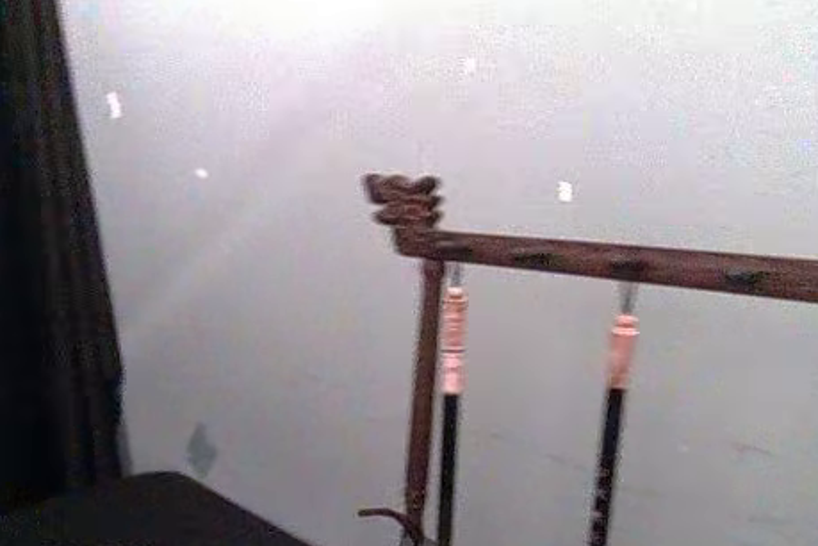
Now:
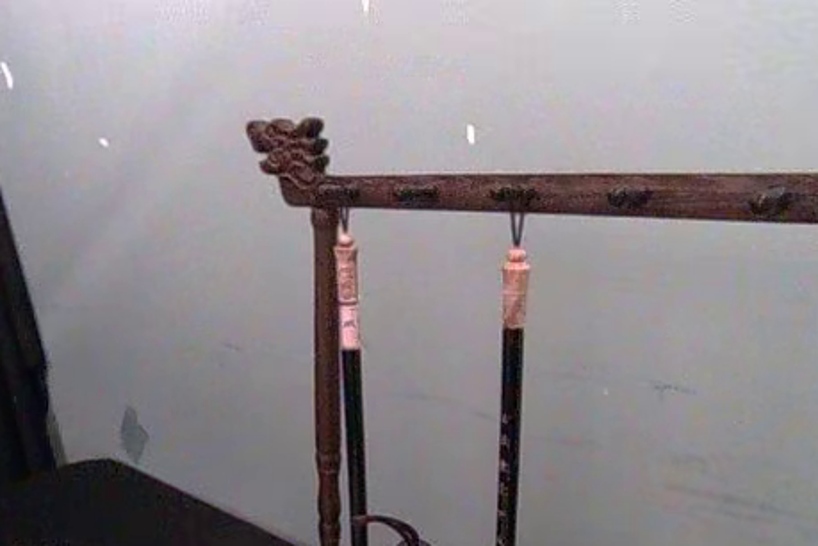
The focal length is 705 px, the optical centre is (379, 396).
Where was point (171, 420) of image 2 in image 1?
[242, 439]
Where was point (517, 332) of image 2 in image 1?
[617, 392]
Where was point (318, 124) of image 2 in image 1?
[433, 182]
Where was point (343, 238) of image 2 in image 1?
[453, 290]
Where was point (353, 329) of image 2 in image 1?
[457, 375]
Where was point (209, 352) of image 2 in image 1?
[285, 378]
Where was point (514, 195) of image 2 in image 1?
[627, 265]
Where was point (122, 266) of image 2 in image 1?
[207, 290]
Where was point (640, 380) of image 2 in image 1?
[719, 439]
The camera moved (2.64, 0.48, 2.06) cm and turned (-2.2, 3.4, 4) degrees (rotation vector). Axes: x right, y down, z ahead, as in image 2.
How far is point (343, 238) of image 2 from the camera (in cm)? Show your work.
In image 1: (453, 290)
Lens distortion: small
Without the rotation = (453, 290) rotated by (2.2, -3.4, -4) degrees = (403, 259)
Parallax in x = 403 - 343 = 60 px
Pixels from centre = 403 - 379 = 24 px
Depth = (focal length * move right - pixels from centre * move ahead) / parallax = (705 * 2.64 - 24 * 2.06) / 60 = (1861.2 - 49.44) / 60 = 1811.76 / 60 = 30.2 cm
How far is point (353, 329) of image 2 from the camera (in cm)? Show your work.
In image 1: (457, 375)
Lens distortion: small
Without the rotation = (457, 375) rotated by (2.2, -3.4, -4) degrees = (412, 344)
Parallax in x = 412 - 353 = 59 px
Pixels from centre = 412 - 379 = 33 px
Depth = (focal length * move right - pixels from centre * move ahead) / parallax = (705 * 2.64 - 33 * 2.06) / 59 = (1861.2 - 67.98) / 59 = 1793.22 / 59 = 30.4 cm
